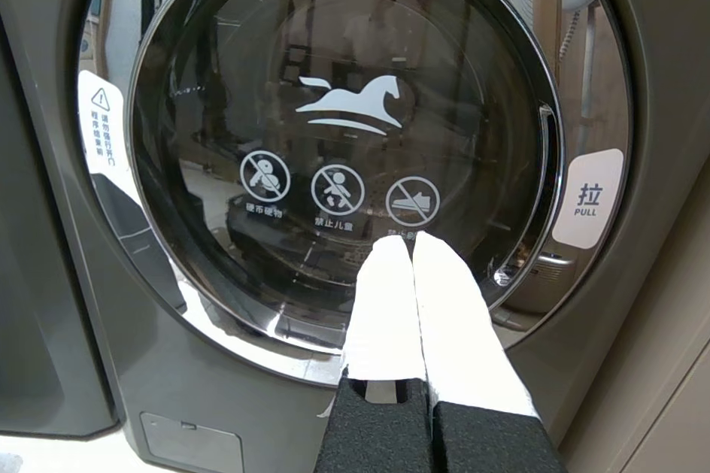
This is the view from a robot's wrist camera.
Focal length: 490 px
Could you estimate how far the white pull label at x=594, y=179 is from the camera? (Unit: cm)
44.6 cm

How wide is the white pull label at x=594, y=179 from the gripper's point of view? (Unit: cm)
5.1 cm

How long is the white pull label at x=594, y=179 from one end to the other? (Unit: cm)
9.4 cm

